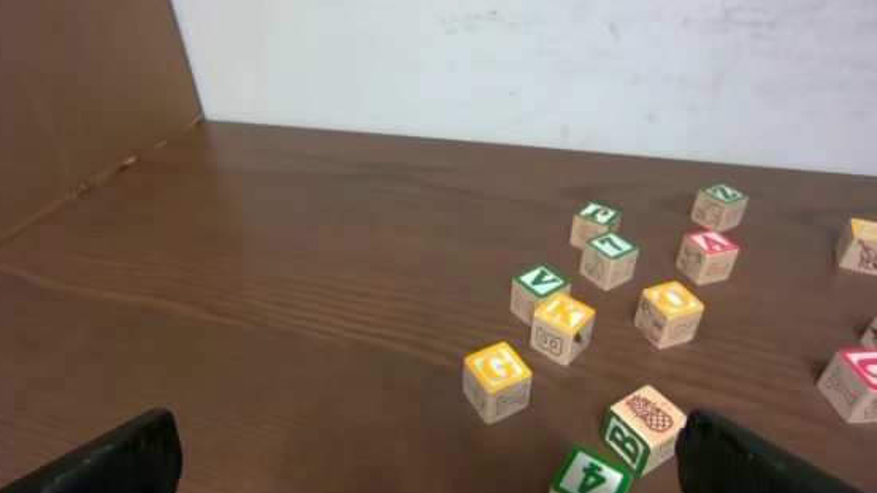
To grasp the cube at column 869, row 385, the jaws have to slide right.
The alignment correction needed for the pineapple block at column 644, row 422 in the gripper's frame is 115 mm right and 122 mm down.
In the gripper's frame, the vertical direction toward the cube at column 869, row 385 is down.
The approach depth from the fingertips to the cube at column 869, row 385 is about 151 mm.
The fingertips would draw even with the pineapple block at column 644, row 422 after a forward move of 131 mm.
